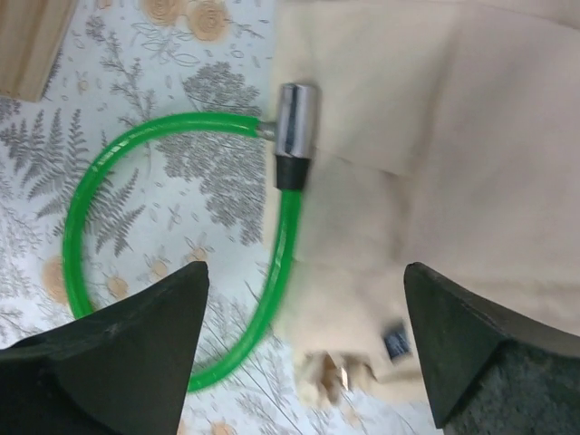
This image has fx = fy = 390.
When pixel <249, 126> and pixel <436, 28> are compared by distance to the camera, the closer is pixel <436, 28>.
The camera is separated from pixel <224, 293> by 28.6 centimeters.
Comparing pixel <325, 343> and pixel <70, 275>, the smaller distance from the camera belongs to pixel <325, 343>.
From where the picture was taken, pixel <374, 357> is about 22.7 centimeters away.
Pixel <294, 225> appears at a camera distance of 22.6 centimeters.
